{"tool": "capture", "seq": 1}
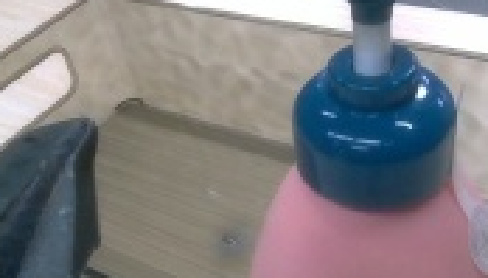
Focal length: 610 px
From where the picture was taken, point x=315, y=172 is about 14.3 cm away.
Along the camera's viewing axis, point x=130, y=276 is 28.6 cm out.
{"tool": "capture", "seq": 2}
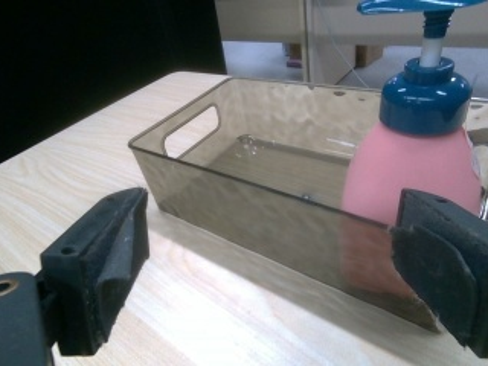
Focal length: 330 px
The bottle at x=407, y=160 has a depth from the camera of 15.8 cm.
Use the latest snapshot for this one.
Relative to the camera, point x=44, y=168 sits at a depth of 44.4 cm.
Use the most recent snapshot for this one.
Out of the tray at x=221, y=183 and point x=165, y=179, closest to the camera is the tray at x=221, y=183.
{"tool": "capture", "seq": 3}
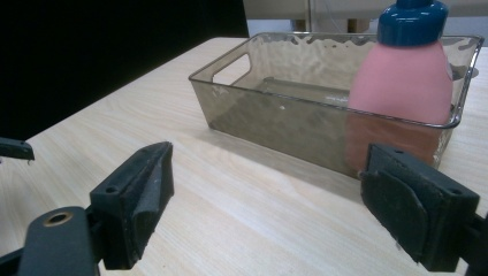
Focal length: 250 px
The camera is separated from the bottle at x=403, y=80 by 16.4 cm.
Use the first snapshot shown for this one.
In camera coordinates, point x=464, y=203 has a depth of 14.8 cm.
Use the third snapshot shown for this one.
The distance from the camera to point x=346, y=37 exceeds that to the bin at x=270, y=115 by 6.4 cm.
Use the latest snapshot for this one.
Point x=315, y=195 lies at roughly 22.8 cm from the camera.
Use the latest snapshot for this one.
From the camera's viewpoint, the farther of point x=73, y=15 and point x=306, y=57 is point x=73, y=15.
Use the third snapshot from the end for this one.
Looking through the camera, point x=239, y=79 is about 33.6 cm away.
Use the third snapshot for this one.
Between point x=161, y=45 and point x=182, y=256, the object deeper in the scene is point x=161, y=45.
